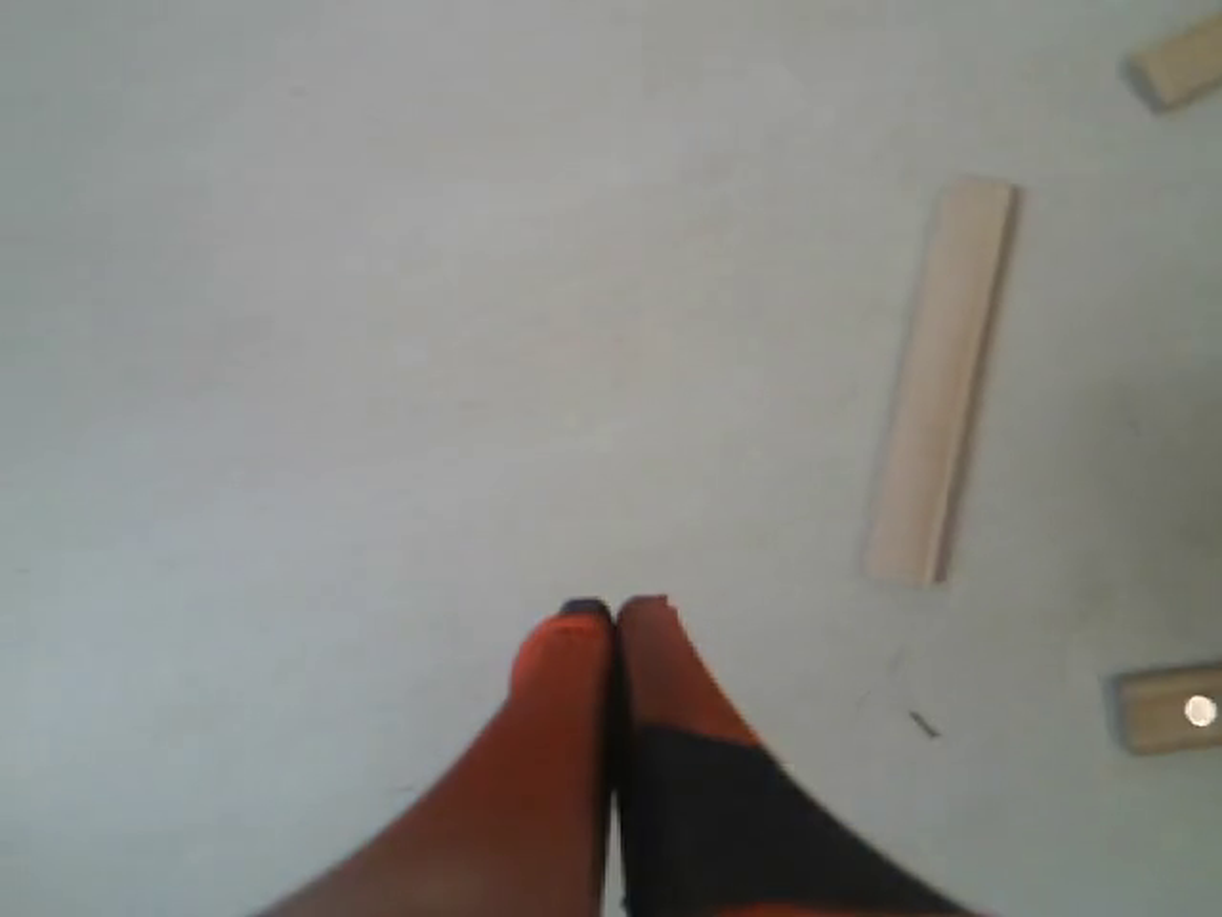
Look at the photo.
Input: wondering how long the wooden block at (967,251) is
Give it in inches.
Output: 4.3
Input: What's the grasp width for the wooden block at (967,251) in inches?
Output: 0.7
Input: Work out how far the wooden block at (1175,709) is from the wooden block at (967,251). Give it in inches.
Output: 5.0
